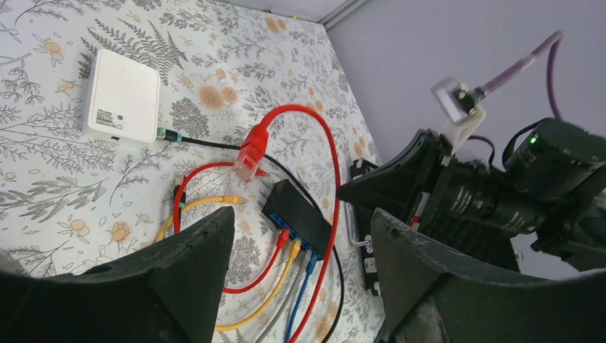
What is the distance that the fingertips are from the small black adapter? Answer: The gap between the jaw tips and the small black adapter is about 13.4 inches.
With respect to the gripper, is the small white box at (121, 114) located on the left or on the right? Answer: Relative to my fingers, the small white box is on my left.
